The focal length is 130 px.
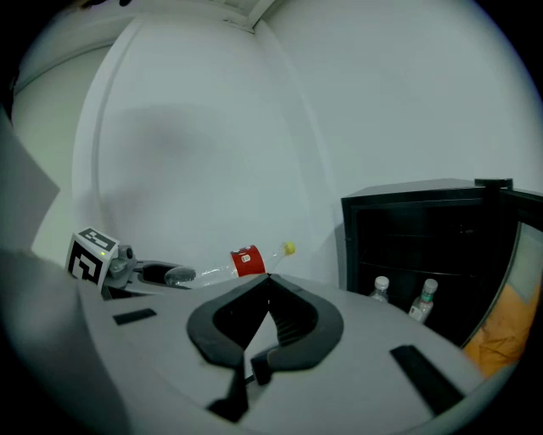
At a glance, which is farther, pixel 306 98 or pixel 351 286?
pixel 306 98

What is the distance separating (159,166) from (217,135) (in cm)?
25.8

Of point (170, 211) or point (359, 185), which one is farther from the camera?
point (359, 185)

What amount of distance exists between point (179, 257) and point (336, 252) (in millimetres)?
743

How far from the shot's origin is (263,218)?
0.578m

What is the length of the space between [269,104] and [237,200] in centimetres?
61.8

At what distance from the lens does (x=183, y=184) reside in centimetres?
39.4

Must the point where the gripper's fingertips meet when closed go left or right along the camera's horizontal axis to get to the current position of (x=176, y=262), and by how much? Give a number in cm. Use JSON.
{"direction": "left", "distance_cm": 32.0}

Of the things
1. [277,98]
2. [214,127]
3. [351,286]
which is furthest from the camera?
[277,98]

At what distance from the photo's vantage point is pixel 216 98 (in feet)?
1.480

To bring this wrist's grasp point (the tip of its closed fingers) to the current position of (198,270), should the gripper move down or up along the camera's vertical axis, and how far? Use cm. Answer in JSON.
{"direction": "down", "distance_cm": 15.9}

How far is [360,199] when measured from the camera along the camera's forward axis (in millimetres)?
269

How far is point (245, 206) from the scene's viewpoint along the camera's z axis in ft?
1.752

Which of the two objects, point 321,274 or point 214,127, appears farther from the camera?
point 321,274

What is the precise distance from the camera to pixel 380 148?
0.416 m

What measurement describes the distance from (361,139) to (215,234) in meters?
0.746

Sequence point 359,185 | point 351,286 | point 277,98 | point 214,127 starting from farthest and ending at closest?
point 277,98 > point 359,185 > point 214,127 > point 351,286

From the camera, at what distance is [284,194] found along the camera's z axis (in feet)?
2.134

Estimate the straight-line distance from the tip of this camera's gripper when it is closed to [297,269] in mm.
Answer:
649

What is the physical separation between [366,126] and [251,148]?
536 mm

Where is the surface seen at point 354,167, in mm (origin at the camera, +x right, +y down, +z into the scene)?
(395, -214, 531)

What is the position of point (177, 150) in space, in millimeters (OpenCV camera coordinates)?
(-338, -223, 376)

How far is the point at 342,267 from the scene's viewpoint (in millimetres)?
674

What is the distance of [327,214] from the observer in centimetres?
65.9

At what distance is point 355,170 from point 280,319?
659 millimetres

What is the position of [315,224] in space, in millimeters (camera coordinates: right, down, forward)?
(258, 71, 729)

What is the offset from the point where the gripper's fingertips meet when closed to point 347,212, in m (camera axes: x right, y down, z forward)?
(0.202, -0.053, 0.194)
